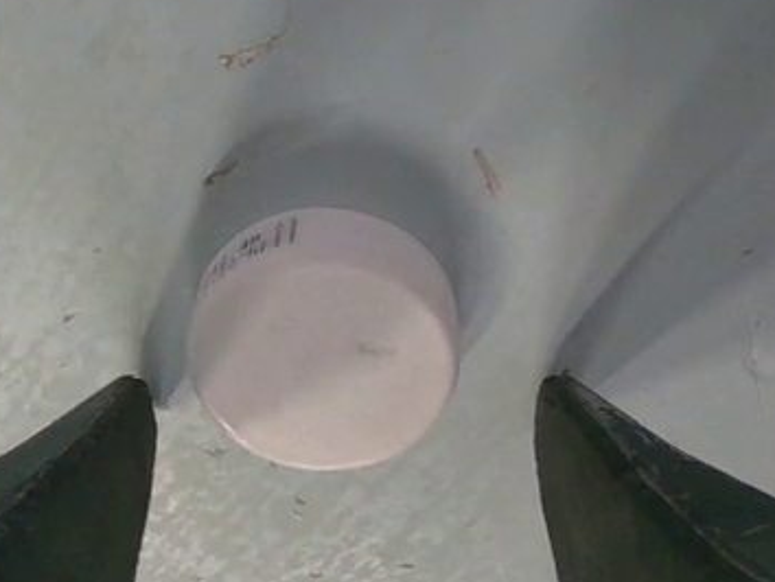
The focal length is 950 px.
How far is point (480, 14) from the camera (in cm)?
12.0
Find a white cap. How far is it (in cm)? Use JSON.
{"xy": [327, 316], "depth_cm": 12.9}
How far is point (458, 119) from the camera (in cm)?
12.7
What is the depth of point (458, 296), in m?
0.14
